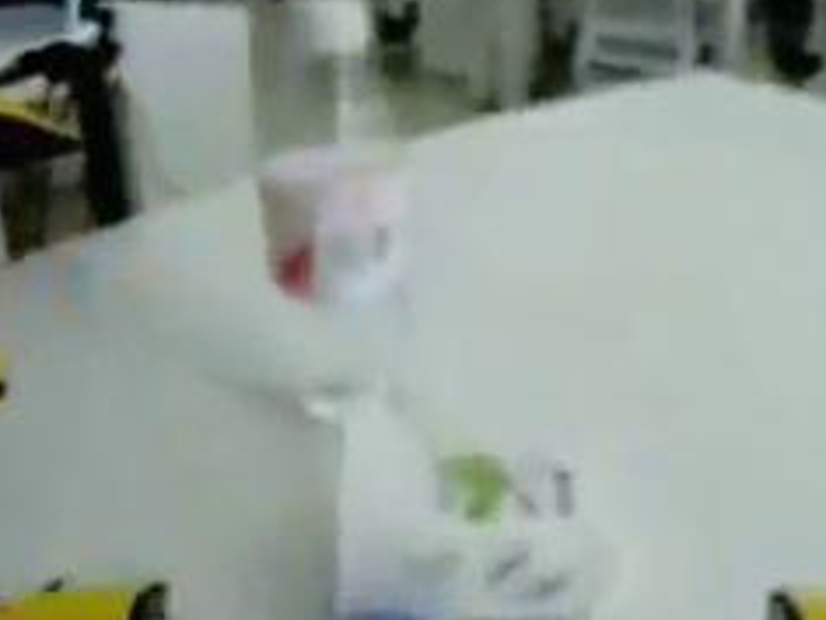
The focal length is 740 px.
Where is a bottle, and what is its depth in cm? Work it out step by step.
Pixel: (334, 166)
Edge pixels: (264, 209), (407, 202)
Apparent size = √((407 − 264)² + (209 − 202)²) = 143 px
True size ≈ 5.6 cm
Distance = focal length × true size ÷ apparent size = 740 × 5.6 ÷ 143 = 29.0 cm
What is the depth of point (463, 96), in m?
3.883
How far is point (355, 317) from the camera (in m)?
0.290
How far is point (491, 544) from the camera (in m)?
0.195
